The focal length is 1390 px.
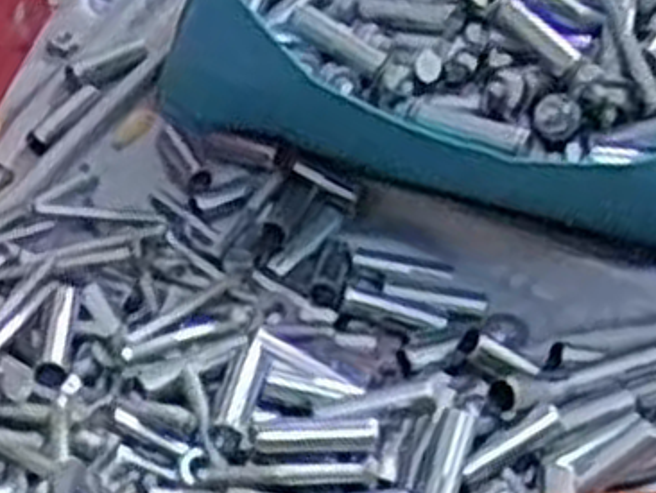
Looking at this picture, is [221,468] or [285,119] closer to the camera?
[221,468]

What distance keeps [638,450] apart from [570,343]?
0.191ft

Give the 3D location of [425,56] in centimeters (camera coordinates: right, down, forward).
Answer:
(3.6, -7.0, 51.4)

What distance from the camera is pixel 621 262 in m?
0.554

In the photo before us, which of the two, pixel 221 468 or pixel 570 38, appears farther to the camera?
pixel 570 38

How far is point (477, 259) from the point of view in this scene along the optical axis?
21.59 inches

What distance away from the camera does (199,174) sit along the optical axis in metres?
0.570

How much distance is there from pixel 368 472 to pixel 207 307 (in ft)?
0.319

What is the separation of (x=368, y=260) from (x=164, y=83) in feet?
0.402

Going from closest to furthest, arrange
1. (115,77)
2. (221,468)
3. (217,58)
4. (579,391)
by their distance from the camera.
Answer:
1. (221,468)
2. (579,391)
3. (217,58)
4. (115,77)

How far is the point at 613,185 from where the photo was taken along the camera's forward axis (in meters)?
0.504

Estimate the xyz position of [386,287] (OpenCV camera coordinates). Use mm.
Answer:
(22, 16, 533)

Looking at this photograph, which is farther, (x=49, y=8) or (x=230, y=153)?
(x=49, y=8)

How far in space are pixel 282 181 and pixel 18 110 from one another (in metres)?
0.130

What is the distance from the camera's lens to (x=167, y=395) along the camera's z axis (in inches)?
17.59

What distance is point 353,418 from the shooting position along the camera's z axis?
0.446m

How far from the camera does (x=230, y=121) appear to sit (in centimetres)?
57.6

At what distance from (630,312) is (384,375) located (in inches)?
3.94

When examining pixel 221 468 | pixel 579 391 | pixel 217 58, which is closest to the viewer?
pixel 221 468

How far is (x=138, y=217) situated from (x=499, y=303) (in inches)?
5.70

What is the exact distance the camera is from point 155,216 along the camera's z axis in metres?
0.555

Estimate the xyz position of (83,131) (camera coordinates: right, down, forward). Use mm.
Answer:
(-104, -49, 585)

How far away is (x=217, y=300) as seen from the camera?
50.4 centimetres
